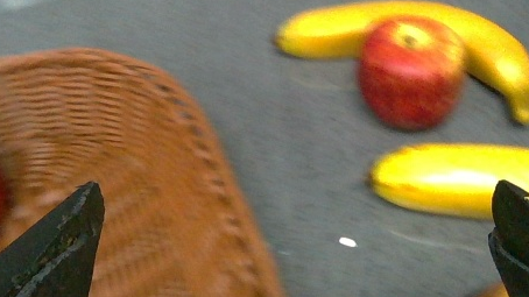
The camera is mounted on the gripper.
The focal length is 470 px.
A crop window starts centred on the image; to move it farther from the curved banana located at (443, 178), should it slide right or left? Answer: left
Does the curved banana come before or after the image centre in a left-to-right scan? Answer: after
